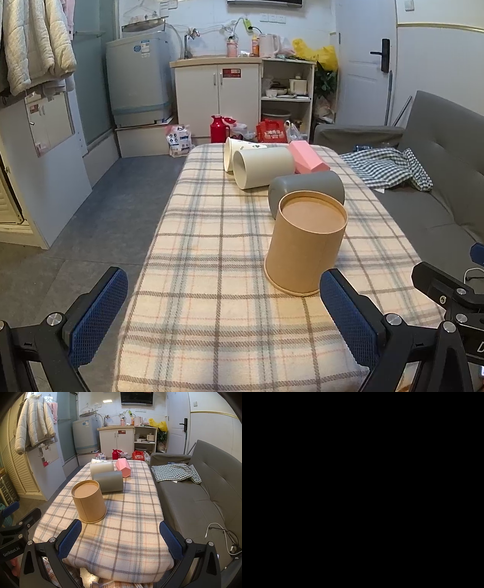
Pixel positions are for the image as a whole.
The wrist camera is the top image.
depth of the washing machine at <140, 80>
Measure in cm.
It's roughly 160.7 cm from the lens.

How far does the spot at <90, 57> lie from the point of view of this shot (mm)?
That's 1288 mm.

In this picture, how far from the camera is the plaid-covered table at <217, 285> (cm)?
About 25.3 cm from the camera.

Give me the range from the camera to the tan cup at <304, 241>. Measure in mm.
I'd estimate 210 mm.

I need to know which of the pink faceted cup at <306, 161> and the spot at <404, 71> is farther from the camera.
The spot at <404, 71> is the farther one.

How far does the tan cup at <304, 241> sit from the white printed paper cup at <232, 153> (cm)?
28.6 cm

